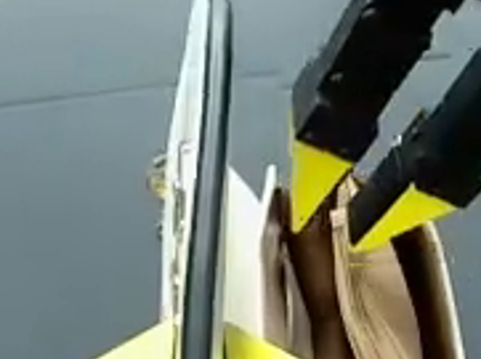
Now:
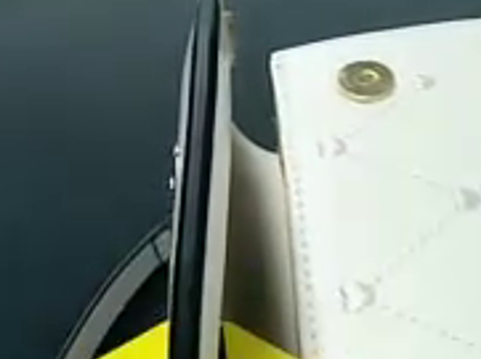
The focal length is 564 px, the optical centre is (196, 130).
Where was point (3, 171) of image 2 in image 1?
[52, 273]
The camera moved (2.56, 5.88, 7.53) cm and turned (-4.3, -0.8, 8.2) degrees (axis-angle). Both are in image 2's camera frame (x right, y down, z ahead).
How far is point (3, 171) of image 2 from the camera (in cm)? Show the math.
Match in image 1: (52, 273)
Lens distortion: too large to triangulate
Depth ≈ 29.3 cm
